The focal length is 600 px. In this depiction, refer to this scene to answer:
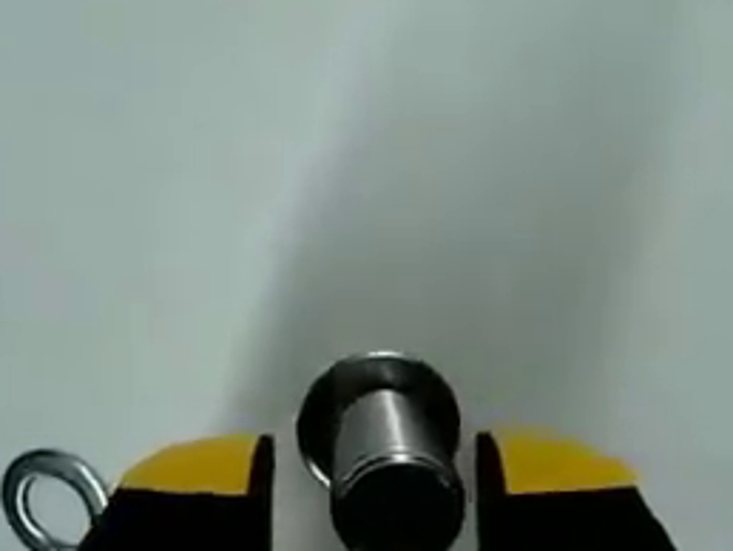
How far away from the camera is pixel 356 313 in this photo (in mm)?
147

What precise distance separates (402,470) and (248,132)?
0.099 meters

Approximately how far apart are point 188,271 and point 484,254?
74mm

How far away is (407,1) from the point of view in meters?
0.149

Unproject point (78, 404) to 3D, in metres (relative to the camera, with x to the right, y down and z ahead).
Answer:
(-0.076, 0.037, 0.145)

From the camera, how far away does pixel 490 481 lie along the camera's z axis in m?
0.089

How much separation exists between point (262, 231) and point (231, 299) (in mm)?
19

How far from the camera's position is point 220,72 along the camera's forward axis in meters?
0.147

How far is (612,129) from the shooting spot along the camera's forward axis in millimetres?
149

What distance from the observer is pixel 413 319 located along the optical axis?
0.148 metres

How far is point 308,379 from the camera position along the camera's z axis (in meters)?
0.147

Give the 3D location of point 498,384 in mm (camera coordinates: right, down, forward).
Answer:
(33, 28, 148)

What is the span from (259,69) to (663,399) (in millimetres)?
140

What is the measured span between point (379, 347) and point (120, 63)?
10.2 cm

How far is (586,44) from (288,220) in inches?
3.71

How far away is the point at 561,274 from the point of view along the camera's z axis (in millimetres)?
148

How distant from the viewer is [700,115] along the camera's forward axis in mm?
150

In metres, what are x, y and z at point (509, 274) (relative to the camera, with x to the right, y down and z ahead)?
(0.036, 0.000, 0.148)
